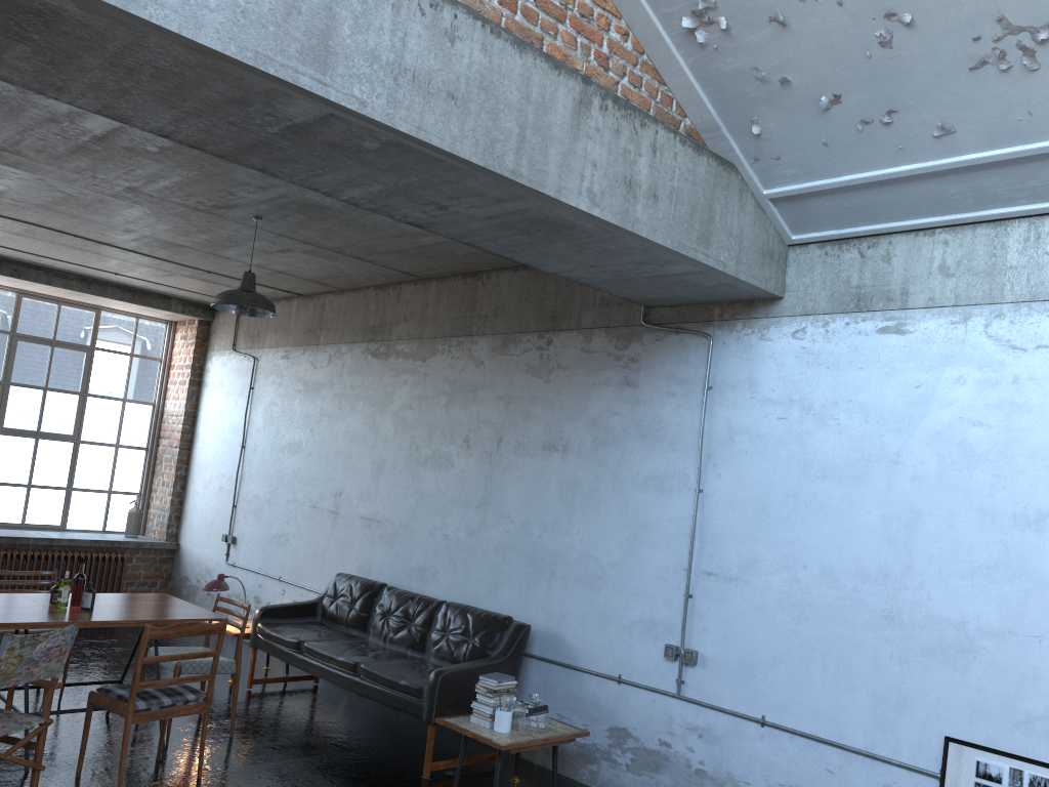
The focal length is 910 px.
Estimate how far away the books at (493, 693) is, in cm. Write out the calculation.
Edges: (475, 691), (518, 693)
Actual size ≈ 28.6 cm
Size in the image = √((518 − 475)² + (693 − 691)²) = 43 px
Distance = focal length × actual size / size in the image = 910 × 28.6 / 43 = 605.3 cm
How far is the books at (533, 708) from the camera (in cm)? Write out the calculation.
Edges: (513, 709), (548, 709)
Actual size ≈ 23.8 cm
Size in the image = 548 − 513 = 35 px
Distance = focal length × actual size / size in the image = 910 × 23.8 / 35 = 618.8 cm
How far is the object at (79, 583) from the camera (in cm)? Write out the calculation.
Edges: (81, 563), (74, 608)
Actual size ≈ 30.7 cm
Size in the image = √((81 − 74)² + (608 − 563)²) = 46 px
Distance = focal length × actual size / size in the image = 910 × 30.7 / 46 = 607.3 cm
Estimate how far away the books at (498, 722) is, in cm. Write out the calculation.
Edges: (470, 715), (511, 722)
Actual size ≈ 27.6 cm
Size in the image = √((511 − 470)² + (722 − 715)²) = 42 px
Distance = focal length × actual size / size in the image = 910 × 27.6 / 42 = 598.0 cm
